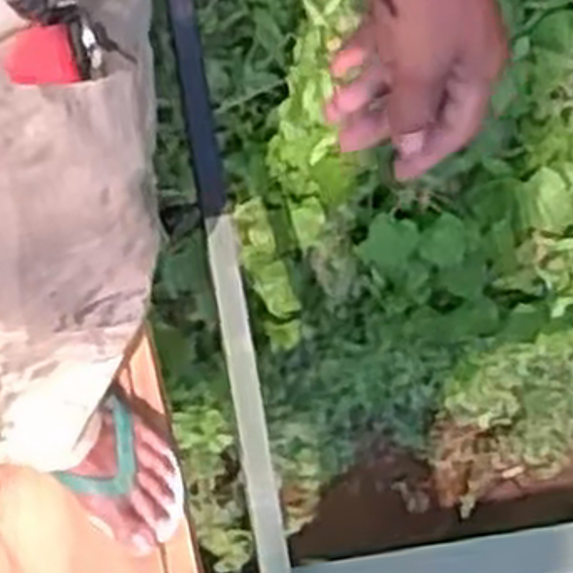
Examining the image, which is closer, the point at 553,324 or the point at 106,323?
the point at 106,323

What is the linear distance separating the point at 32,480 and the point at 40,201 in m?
0.585

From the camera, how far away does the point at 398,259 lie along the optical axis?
193.9cm

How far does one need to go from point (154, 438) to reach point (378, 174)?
2.392 feet

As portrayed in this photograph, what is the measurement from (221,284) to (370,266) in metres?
0.712

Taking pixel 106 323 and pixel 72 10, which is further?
pixel 106 323

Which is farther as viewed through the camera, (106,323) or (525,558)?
(525,558)

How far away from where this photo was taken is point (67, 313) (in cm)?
86.2

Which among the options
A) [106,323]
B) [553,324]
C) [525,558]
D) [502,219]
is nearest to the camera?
[106,323]

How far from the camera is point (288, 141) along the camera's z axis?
1759 millimetres

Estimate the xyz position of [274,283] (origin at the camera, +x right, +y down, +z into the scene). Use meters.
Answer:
(-0.019, -0.005, 1.975)

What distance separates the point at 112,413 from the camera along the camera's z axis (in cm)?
123.0

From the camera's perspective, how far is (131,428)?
1.237 metres

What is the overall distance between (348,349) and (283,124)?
606 millimetres

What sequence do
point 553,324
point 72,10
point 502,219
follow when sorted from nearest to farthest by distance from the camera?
point 72,10 < point 502,219 < point 553,324

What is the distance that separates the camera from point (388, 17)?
1.934 ft

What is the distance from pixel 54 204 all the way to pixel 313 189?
3.655ft

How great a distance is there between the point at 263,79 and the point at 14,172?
3.654 feet

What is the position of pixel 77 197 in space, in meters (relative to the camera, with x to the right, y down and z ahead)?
(-0.119, -0.050, 0.720)

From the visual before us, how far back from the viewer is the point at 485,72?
0.624 metres

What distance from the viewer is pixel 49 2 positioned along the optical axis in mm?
553

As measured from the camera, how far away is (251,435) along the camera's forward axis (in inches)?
49.52

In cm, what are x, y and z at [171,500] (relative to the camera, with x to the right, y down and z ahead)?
(-11.3, 20.9, 124.3)
